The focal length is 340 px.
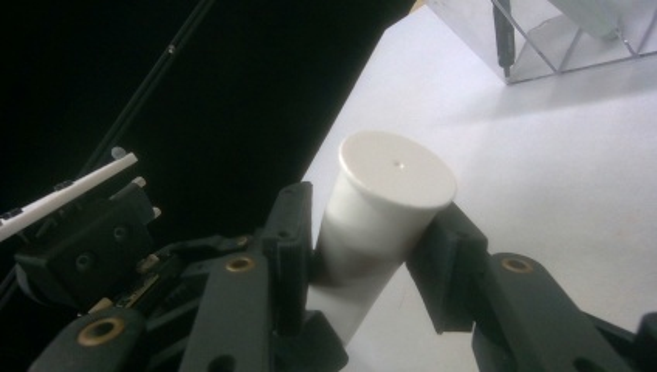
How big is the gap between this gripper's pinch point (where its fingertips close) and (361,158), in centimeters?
3.4

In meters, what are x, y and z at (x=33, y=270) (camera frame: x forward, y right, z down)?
(0.131, -0.115, 0.033)

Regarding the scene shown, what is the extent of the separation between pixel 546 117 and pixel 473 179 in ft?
0.188

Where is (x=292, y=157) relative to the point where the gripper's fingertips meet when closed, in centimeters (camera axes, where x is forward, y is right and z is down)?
(109.3, -13.6, -10.9)

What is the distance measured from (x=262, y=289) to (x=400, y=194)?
3.7 centimetres

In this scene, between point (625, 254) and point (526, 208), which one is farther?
point (526, 208)

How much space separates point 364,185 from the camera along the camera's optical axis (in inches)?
3.04

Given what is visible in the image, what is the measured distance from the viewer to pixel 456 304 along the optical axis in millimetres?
74

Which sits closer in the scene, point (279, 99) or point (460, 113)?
point (460, 113)

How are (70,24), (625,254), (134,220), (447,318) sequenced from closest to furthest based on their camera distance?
(447,318) → (625,254) → (134,220) → (70,24)

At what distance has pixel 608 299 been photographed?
0.136m

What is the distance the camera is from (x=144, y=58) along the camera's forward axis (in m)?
1.087

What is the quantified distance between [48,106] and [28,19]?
256mm

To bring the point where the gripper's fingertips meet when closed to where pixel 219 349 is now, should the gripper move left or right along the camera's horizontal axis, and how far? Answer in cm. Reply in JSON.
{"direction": "left", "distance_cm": 2.5}

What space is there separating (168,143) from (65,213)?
1.053 meters

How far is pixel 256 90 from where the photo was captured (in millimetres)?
1149

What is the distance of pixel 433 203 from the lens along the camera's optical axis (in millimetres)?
78

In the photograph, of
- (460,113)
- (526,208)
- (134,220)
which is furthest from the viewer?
(460,113)

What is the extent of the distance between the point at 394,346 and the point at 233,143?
3.397ft

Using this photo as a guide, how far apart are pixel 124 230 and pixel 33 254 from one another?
35 millimetres

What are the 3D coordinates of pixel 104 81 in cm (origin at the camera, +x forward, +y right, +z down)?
(106.5, -71.1, -33.3)

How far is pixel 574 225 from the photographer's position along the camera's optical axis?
0.161 m

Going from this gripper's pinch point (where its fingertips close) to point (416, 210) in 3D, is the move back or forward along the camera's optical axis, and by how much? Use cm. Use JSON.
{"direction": "back", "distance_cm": 3.5}

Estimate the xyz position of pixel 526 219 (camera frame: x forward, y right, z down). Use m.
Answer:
(0.183, 0.108, 0.018)

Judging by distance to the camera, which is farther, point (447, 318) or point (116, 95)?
point (116, 95)

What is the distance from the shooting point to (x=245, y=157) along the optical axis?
1167mm

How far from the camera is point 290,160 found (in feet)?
3.959
